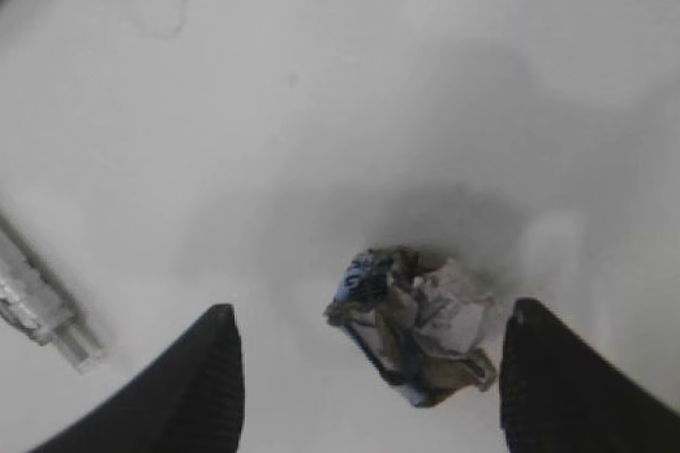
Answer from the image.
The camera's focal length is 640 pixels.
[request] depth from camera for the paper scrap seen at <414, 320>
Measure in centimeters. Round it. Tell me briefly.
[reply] Close to 13 cm.
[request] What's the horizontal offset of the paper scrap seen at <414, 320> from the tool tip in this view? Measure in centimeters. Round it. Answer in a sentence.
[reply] It comes to 1 cm to the right.
